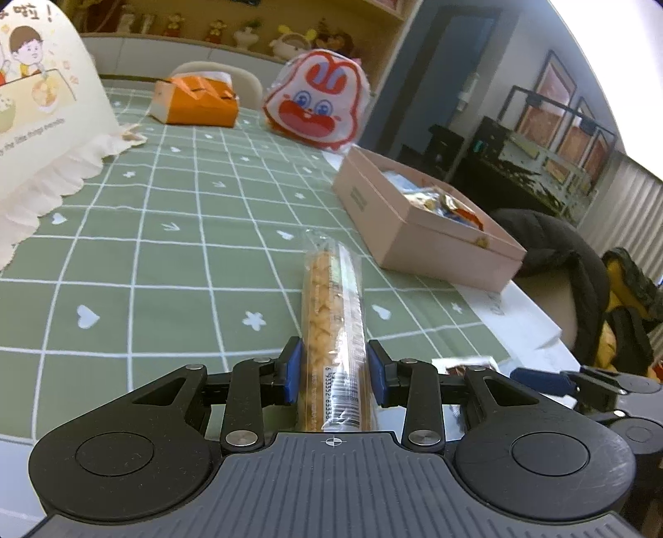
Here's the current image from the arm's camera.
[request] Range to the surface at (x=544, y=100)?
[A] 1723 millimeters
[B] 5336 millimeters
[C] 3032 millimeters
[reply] A
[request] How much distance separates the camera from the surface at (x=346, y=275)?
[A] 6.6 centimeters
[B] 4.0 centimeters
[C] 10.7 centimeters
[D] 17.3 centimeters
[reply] D
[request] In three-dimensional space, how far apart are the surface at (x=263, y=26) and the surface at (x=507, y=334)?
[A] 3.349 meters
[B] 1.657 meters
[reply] B
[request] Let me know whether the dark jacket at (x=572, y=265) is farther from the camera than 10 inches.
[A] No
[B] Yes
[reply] B
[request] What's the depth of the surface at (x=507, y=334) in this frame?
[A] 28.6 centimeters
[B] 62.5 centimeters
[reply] A
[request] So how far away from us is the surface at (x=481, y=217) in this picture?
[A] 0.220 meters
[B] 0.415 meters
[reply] B
